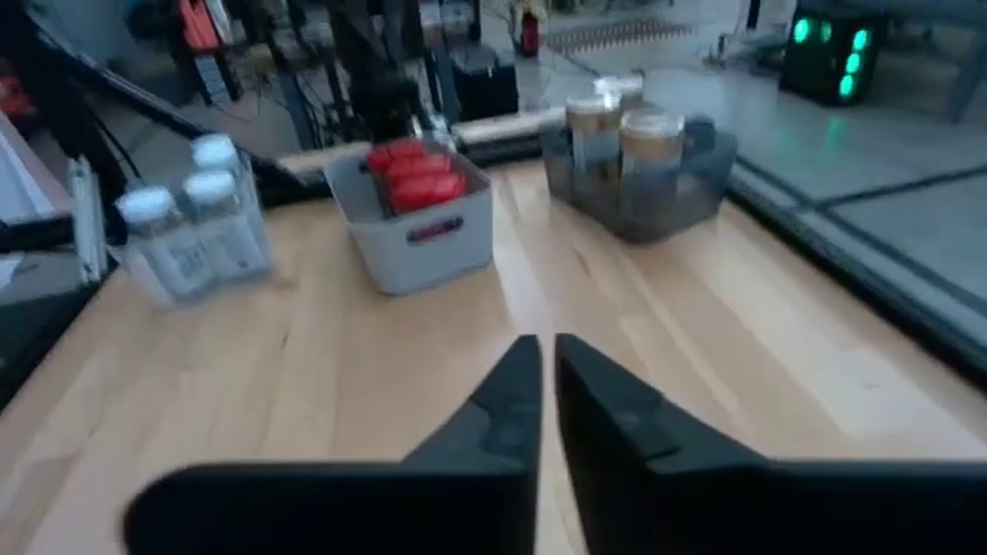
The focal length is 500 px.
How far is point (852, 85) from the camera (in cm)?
319.1
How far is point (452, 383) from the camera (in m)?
0.380
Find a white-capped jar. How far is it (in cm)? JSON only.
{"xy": [162, 232], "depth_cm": 50.4}
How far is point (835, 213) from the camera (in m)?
2.172
